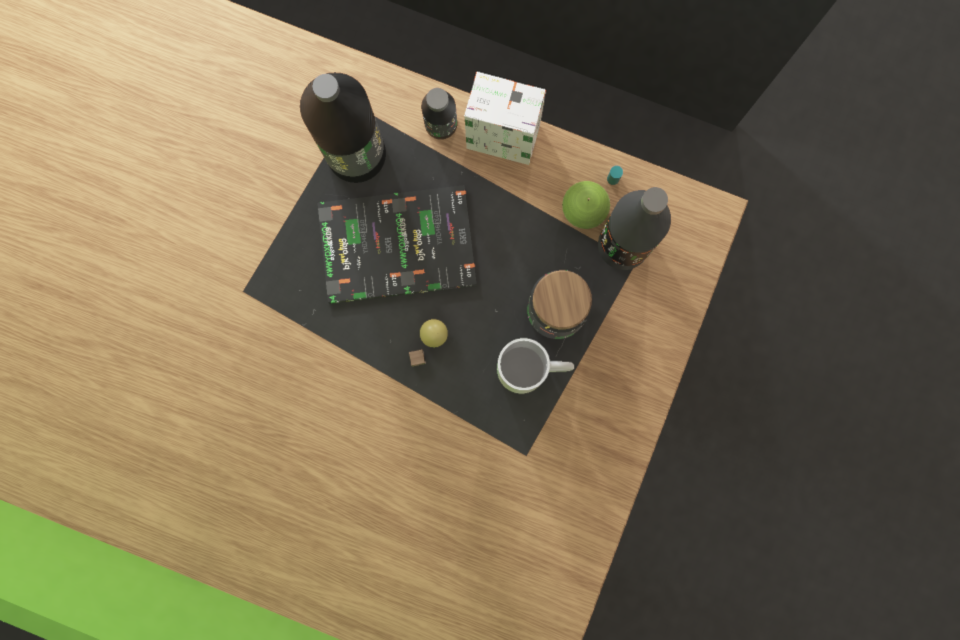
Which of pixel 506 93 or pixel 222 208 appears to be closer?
pixel 506 93

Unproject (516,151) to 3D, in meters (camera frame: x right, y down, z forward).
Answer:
(0.052, -0.240, 1.552)

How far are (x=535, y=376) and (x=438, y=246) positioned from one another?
23.5 centimetres

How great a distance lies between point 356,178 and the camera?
1580 mm

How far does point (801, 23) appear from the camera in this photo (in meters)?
1.689

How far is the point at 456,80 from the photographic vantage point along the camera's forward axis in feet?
7.458

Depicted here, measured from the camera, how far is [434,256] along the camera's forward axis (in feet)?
5.186

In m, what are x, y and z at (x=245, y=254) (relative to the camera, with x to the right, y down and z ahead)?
(-0.343, -0.096, 1.596)

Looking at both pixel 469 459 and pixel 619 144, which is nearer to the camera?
pixel 469 459

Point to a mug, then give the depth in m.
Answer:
(526, 365), 1.571 m

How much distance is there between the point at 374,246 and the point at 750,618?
1.130m

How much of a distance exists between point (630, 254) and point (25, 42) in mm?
957

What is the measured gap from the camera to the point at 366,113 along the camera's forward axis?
4.512ft

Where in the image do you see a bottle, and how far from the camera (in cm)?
(635,228), 137.2 cm

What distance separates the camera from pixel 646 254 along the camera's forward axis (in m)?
1.474

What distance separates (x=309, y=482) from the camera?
1.559m

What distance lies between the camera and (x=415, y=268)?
1.579 m

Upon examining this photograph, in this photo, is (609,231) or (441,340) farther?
(441,340)

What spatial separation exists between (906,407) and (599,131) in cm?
83.5
